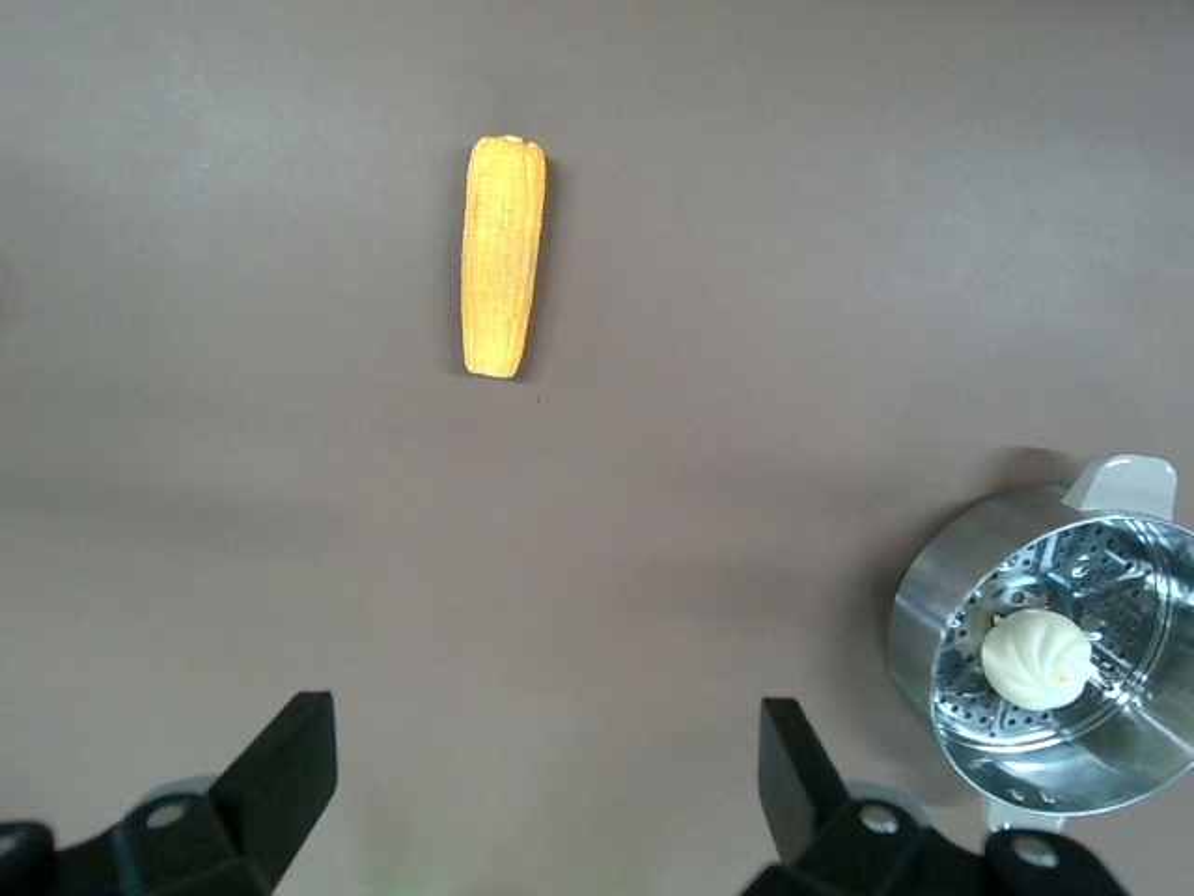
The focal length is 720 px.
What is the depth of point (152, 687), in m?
0.574
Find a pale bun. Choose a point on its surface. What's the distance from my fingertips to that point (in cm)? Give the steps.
Where the fingertips would meet: pixel (554, 714), depth ≈ 16.4 cm
Pale bun: pixel (1043, 658), depth ≈ 55.4 cm
Ahead = object depth - fingertip depth = 55.4 - 16.4 = 39.0 cm
Right of the fingertips ≈ 35.3 cm
Down from the fingertips ≈ 10.1 cm
Distance = √(ahead² + right² + down²) = √(39.0² + 35.3² + 10.1²) = 53.6 cm
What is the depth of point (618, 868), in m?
0.633
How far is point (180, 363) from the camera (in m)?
0.515
